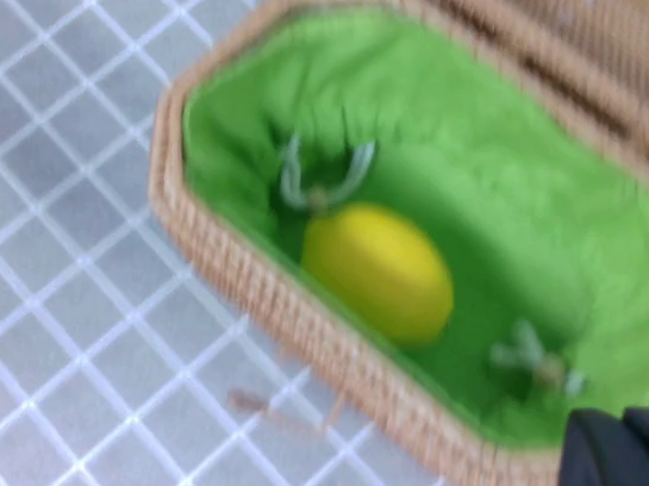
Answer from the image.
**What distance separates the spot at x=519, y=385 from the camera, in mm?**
409 mm

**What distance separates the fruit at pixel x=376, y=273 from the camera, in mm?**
407 mm

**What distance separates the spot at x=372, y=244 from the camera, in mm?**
412 mm

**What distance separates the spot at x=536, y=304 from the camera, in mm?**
414 mm

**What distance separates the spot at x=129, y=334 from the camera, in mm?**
425 mm

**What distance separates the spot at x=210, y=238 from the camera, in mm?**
343 mm

